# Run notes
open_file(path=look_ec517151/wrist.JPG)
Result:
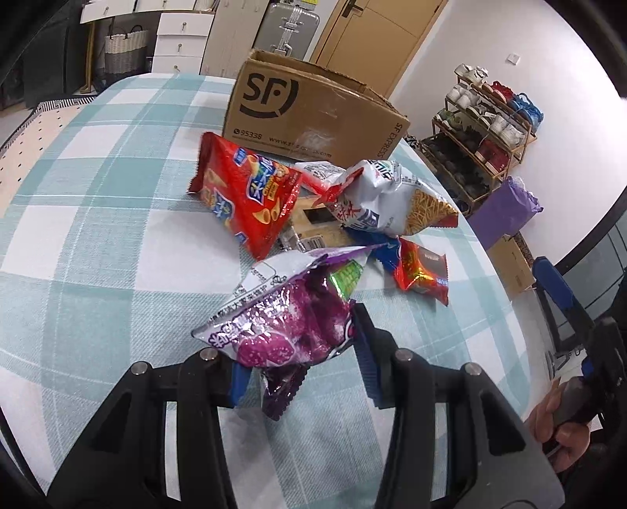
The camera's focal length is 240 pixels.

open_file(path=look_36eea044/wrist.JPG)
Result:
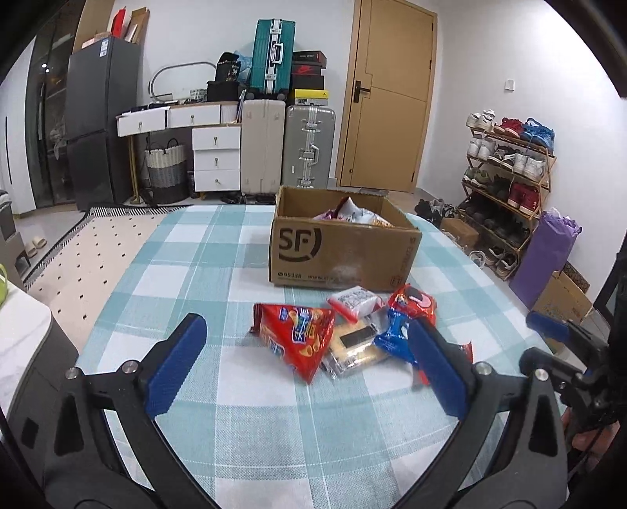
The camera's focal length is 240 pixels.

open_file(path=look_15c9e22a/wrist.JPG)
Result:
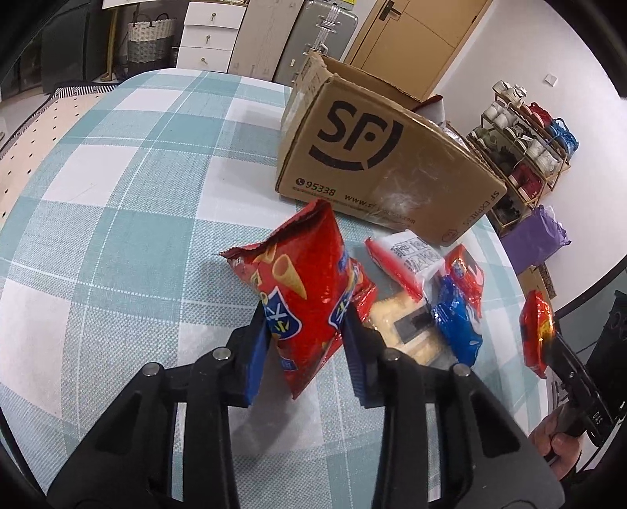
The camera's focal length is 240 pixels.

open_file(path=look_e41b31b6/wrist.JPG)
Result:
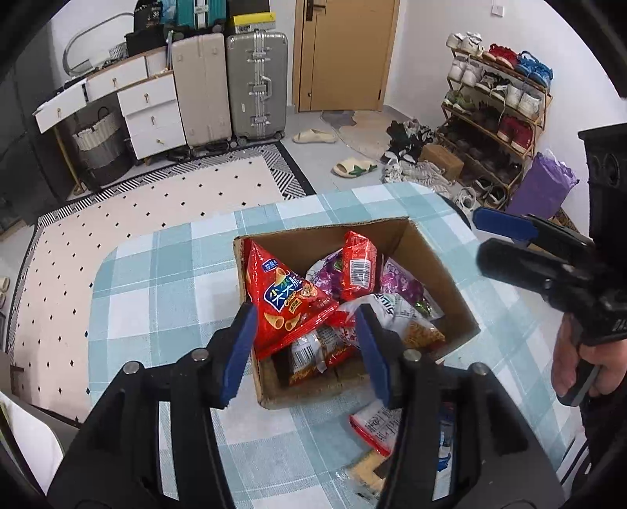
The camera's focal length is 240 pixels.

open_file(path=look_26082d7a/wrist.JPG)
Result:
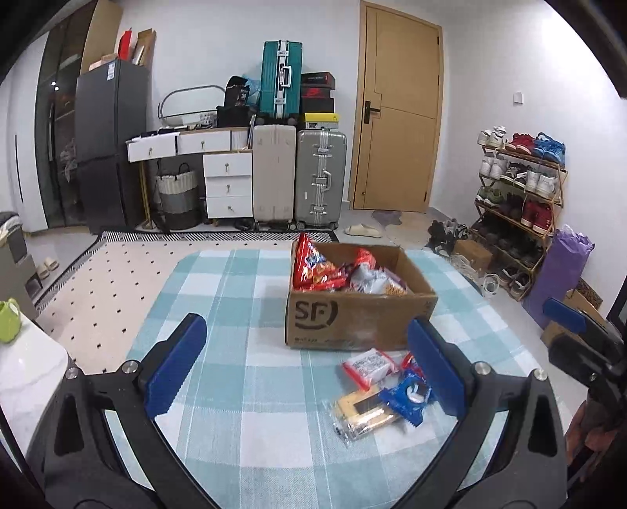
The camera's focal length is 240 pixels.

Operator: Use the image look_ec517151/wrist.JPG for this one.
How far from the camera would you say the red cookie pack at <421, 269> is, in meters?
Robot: approx. 0.210 metres
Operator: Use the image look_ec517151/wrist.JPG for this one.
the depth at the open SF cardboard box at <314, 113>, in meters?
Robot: approx. 0.220 metres
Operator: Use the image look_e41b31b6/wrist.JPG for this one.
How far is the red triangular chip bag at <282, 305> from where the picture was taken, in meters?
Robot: approx. 0.213 metres
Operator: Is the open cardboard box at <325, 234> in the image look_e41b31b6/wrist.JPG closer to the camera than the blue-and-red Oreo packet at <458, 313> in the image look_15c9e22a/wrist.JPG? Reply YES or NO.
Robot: NO
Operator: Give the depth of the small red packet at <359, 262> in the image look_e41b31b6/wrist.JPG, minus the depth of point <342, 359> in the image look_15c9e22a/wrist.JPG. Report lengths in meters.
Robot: 0.117 metres
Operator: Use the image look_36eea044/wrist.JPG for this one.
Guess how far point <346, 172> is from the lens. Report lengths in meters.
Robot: approx. 2.356 metres
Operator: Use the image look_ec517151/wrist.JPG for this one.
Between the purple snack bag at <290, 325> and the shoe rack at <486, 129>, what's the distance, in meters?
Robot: approx. 1.772 metres
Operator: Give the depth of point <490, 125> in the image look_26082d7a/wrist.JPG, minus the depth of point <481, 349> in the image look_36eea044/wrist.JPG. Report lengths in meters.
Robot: 1.185 metres
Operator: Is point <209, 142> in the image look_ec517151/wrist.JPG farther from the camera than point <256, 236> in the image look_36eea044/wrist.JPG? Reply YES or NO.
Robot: NO
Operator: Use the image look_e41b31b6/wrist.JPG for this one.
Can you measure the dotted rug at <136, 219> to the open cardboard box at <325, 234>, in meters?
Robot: approx. 1.217 metres
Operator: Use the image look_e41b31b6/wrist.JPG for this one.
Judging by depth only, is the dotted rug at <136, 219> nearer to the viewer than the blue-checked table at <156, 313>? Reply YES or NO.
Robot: NO
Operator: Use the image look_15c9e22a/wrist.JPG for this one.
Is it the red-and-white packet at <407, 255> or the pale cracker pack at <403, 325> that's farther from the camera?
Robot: the red-and-white packet
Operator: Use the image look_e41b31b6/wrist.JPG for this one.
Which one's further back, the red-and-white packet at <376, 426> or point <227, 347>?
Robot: the red-and-white packet at <376, 426>
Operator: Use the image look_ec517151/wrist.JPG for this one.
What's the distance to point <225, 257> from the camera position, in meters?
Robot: approx. 0.177 metres
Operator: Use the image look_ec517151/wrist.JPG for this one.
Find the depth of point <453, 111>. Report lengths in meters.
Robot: approx. 1.373 metres
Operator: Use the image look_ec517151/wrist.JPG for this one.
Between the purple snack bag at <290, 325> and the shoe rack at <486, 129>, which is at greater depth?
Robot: the shoe rack
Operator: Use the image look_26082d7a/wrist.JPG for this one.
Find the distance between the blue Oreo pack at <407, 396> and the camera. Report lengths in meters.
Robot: approx. 0.255 metres
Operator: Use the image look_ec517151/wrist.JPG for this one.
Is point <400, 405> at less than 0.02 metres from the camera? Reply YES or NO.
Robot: NO
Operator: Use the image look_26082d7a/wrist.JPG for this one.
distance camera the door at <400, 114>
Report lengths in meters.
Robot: approx. 2.024 metres
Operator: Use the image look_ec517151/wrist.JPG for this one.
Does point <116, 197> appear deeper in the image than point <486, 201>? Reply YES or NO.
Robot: NO
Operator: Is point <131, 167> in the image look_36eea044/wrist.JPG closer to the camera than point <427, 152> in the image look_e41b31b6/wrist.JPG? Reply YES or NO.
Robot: NO
